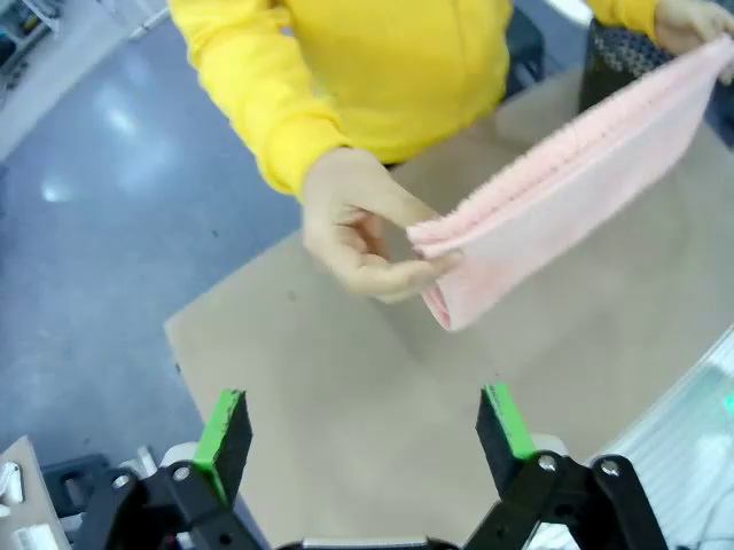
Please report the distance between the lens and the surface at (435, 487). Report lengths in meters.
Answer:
around 0.592 metres
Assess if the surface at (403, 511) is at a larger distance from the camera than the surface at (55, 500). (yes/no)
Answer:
no
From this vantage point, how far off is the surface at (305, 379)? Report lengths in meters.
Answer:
around 0.670 metres
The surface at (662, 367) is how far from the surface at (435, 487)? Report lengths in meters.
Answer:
around 0.430 metres
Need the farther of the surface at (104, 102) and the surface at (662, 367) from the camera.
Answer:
the surface at (104, 102)
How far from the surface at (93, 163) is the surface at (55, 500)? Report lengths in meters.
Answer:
around 1.891 metres
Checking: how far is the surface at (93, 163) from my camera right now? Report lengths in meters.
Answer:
around 2.068 metres
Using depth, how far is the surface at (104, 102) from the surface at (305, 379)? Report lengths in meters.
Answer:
around 2.610 metres
